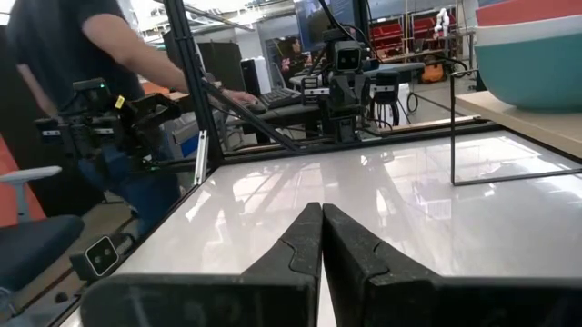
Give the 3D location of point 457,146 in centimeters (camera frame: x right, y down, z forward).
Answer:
(37.9, -4.2, 66.7)

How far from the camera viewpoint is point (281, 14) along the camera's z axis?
4069mm

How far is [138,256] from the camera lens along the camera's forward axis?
0.47 m

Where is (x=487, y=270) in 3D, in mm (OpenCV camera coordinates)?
(210, 113, 312)

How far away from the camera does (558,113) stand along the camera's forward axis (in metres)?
0.29

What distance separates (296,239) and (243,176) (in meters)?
0.67

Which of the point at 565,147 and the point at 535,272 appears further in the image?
the point at 535,272

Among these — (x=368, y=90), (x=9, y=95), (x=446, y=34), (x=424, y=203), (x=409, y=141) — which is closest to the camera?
(x=424, y=203)

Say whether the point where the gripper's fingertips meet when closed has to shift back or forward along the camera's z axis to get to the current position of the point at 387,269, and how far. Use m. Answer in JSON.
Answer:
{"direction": "back", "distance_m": 0.050}

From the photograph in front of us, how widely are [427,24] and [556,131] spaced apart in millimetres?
4775

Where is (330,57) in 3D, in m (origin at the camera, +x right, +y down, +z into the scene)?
(0.082, -0.229, 0.623)

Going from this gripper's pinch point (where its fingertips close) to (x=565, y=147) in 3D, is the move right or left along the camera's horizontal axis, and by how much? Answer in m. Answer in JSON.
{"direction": "right", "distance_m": 0.211}

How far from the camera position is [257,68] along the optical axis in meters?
1.80

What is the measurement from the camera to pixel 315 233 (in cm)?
7.7

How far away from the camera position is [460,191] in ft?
1.56

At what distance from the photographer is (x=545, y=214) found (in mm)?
383

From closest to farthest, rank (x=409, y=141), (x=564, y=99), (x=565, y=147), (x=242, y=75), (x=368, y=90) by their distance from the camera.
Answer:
(x=565, y=147), (x=564, y=99), (x=368, y=90), (x=409, y=141), (x=242, y=75)

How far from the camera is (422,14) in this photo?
13.691 ft

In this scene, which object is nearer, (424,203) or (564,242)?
(564,242)

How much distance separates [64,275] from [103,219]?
0.92m

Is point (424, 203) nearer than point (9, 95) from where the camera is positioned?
Yes

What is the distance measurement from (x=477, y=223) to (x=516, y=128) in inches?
5.85

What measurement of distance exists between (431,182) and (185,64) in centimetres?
61.9

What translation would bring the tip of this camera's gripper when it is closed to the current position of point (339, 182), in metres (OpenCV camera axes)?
(0.086, 0.017, 0.489)

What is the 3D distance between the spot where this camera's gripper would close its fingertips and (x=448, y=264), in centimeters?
29.3

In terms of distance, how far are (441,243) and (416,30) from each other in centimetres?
468.5

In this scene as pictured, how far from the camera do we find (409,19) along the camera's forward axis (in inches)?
163.96
